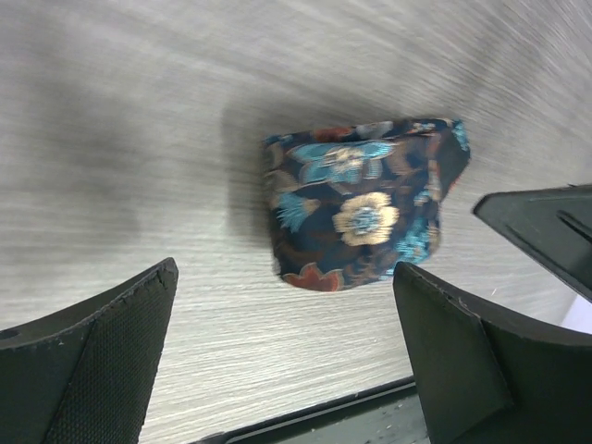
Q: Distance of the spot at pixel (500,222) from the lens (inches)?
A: 7.2 in.
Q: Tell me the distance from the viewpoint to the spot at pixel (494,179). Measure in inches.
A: 12.5 in.
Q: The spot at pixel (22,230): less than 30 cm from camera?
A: Yep.
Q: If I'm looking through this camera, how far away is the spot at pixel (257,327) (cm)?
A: 22.6 cm.
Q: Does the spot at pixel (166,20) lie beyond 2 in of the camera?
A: Yep.
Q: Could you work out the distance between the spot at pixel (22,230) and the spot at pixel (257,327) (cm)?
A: 13.5 cm.
